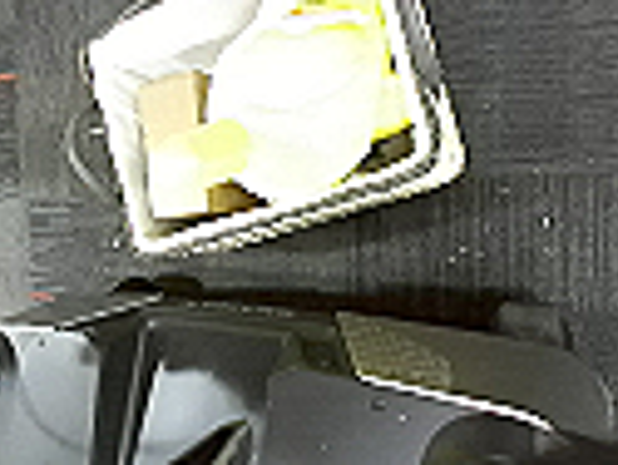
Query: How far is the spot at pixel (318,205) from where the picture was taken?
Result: Around 44.1 centimetres.
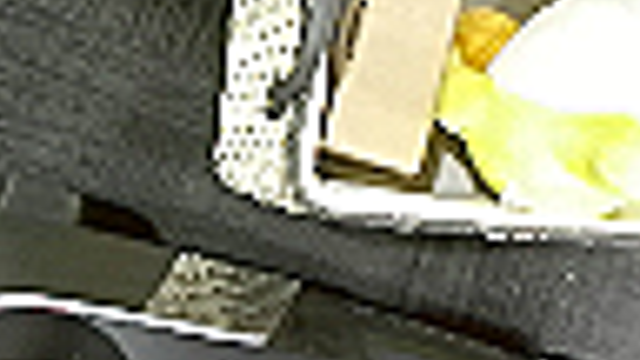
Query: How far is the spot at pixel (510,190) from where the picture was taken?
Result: Around 47.0 centimetres.
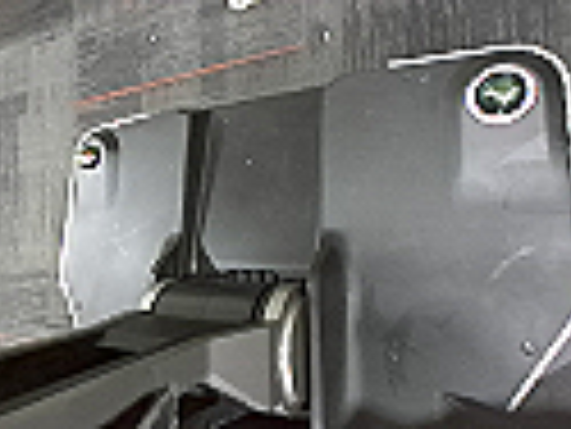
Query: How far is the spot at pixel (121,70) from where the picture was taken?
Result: Around 91.6 centimetres.
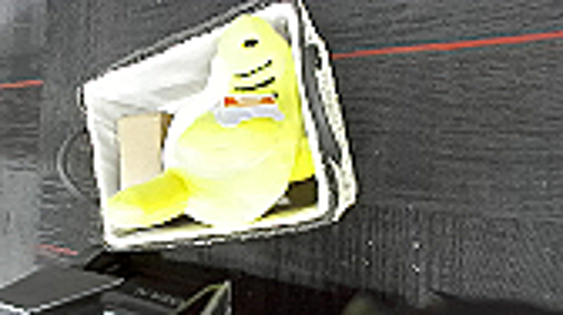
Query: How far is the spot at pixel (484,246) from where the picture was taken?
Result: Around 40.6 centimetres.
